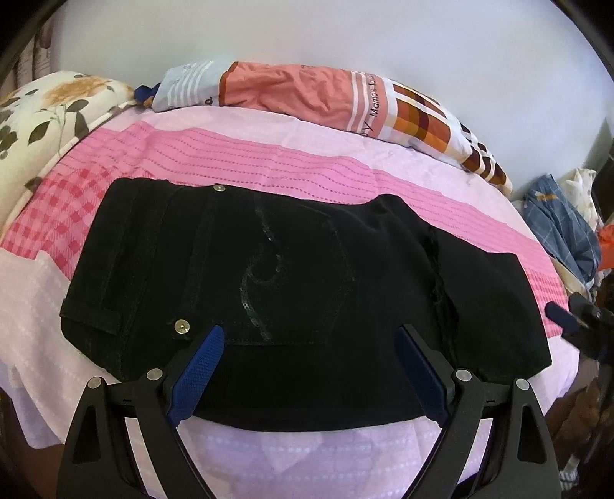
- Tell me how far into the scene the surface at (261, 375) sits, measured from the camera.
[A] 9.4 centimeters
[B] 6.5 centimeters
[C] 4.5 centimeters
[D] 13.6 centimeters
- [D] 13.6 centimeters
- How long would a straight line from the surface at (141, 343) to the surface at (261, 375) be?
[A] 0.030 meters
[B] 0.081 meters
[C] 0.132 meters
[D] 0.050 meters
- [B] 0.081 meters
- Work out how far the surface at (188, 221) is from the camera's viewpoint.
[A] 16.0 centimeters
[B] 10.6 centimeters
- [A] 16.0 centimeters
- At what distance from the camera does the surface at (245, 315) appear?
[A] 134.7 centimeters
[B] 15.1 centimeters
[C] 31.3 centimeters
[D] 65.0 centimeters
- [B] 15.1 centimeters
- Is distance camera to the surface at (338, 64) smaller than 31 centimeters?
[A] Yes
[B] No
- [B] No
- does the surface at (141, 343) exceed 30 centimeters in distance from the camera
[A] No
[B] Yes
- [A] No
